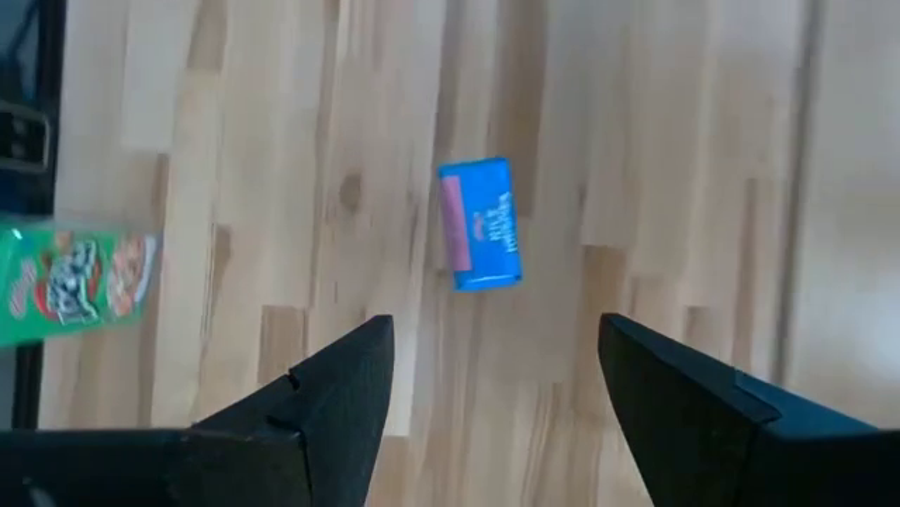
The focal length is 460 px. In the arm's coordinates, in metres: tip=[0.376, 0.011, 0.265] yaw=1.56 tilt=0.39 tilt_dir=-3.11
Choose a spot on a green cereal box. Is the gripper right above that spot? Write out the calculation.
Green cereal box: pixel (76, 269)
Spot straight below the gripper: (482, 293)
Error right in the image ≈ -0.279 m
Error up in the image ≈ 0.012 m
Image right, in the arm's axes = (cos(yaw), sin(yaw)) = (cos(1.56), sin(1.56)) = (0.011, 1.000)
Image up, in the arm's axes = (-sin(yaw), cos(yaw)) = (-1.000, 0.011)
Move = error right · image right + error up · image up = -0.279 · (0.011, 1.000) + 0.012 · (-1.000, 0.011) = (-0.015, -0.279) m
New position = tip + move = (0.376, 0.011) + (-0.015, -0.279) = (0.361, -0.268) m
Distance to move = √((-0.015)² + (-0.279)²) = 0.279 m
Lined up (within 0.02 m)? 0.279 ≥ 0.02, so no
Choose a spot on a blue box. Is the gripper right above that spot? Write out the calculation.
Blue box: pixel (476, 182)
Spot straight below the gripper: (482, 293)
Error right in the image ≈ -0.004 m
Error up in the image ≈ 0.062 m
Image right, in the arm's axes = (cos(yaw), sin(yaw)) = (cos(1.56), sin(1.56)) = (0.011, 1.000)
Image up, in the arm's axes = (-sin(yaw), cos(yaw)) = (-1.000, 0.011)
Move = error right · image right + error up · image up = -0.004 · (0.011, 1.000) + 0.062 · (-1.000, 0.011) = (-0.062, -0.003) m
New position = tip + move = (0.376, 0.011) + (-0.062, -0.003) = (0.314, 0.008) m
Distance to move = √((-0.062)² + (-0.003)²) = 0.062 m
Lined up (within 0.02 m)? 0.062 ≥ 0.02, so no
